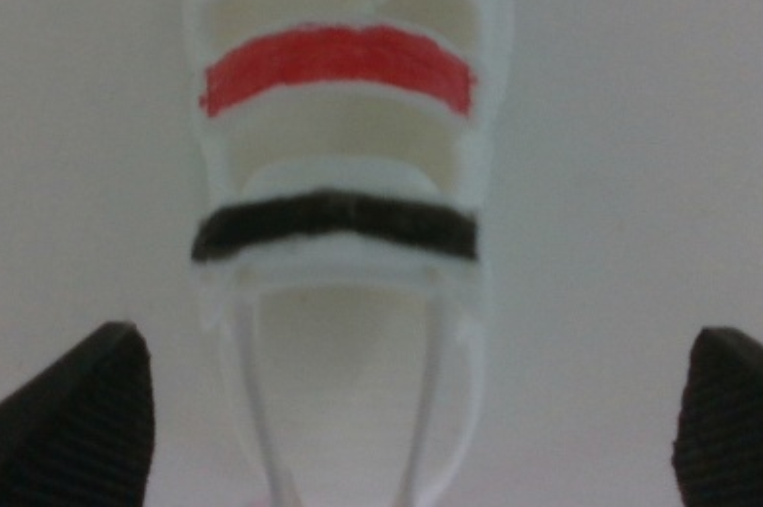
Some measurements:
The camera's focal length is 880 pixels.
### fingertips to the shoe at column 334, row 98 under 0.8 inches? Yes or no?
no

